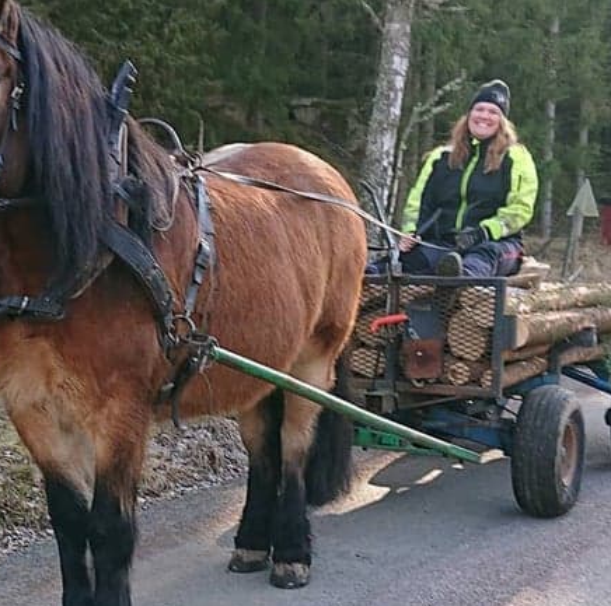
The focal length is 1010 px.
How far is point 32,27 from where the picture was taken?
3.00 metres

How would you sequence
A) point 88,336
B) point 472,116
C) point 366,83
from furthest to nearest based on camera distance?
point 366,83
point 472,116
point 88,336

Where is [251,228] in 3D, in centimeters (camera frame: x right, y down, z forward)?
(-22, -30, 411)

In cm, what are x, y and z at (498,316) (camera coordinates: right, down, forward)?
(97, 7, 526)

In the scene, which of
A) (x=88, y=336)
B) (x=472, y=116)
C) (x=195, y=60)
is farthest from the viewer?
(x=195, y=60)

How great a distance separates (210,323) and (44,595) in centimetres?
139

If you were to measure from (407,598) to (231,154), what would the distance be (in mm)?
2227

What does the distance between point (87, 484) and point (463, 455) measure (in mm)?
2275

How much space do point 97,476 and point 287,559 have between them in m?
1.38

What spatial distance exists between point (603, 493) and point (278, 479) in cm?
225

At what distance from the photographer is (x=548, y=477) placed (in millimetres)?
5341

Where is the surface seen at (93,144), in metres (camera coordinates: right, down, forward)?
(-0.66, -0.50, 3.12)

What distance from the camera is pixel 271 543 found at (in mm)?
4655

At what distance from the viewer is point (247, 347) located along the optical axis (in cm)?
403

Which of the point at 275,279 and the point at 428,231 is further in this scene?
the point at 428,231

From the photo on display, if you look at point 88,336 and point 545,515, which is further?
point 545,515

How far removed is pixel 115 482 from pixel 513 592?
1994 millimetres

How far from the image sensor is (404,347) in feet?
18.1

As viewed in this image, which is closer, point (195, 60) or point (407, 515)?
point (407, 515)

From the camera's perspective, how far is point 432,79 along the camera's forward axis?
14567mm

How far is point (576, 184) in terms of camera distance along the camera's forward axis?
71.9 feet

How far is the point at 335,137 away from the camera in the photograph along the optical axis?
58.2 ft

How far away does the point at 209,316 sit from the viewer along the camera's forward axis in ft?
12.4
